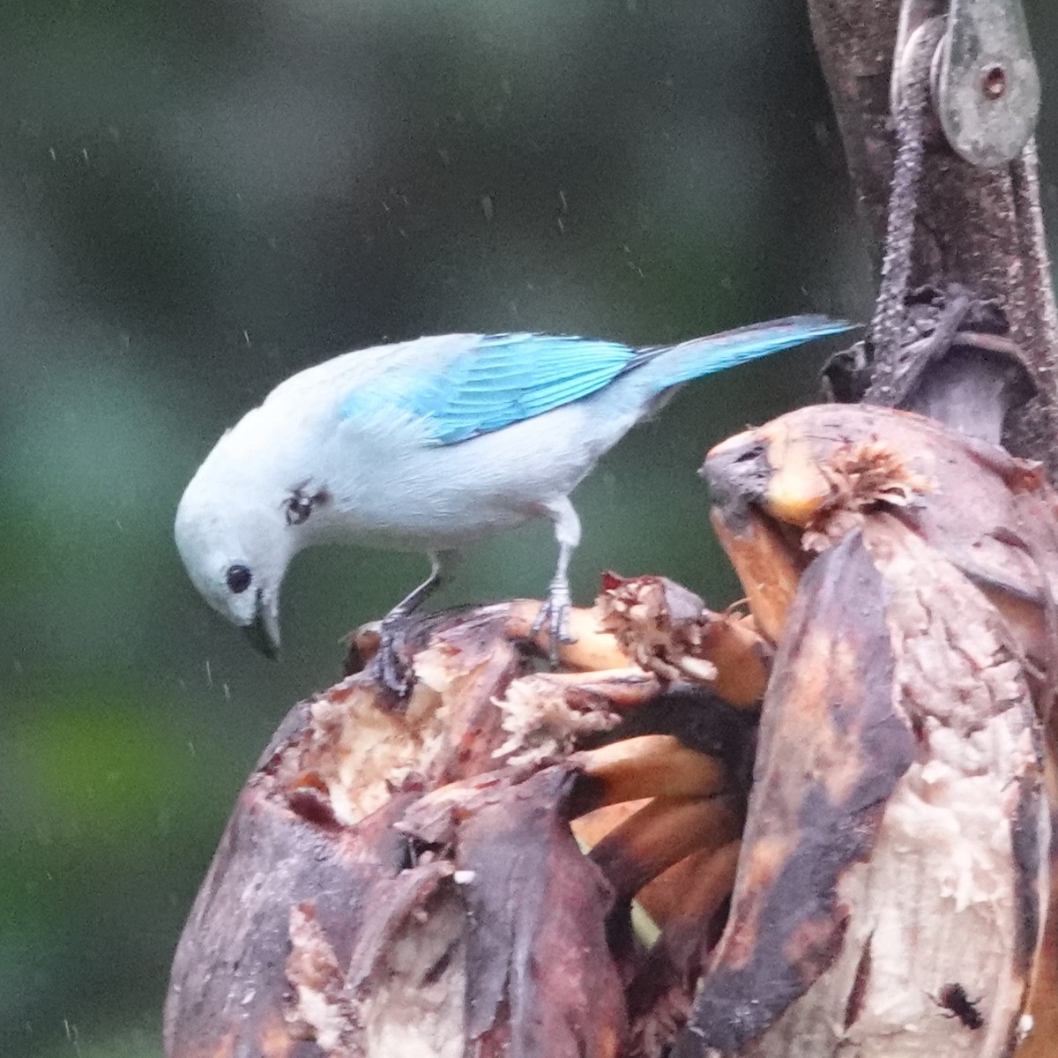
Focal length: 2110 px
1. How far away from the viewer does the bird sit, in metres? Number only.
0.460
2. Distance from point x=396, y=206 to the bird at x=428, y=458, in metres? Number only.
0.073
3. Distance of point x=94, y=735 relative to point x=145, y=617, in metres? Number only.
0.031
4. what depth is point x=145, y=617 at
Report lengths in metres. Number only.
0.496
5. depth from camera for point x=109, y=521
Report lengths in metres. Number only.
0.490
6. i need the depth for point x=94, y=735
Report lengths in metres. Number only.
0.483
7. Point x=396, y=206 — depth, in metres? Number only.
0.499
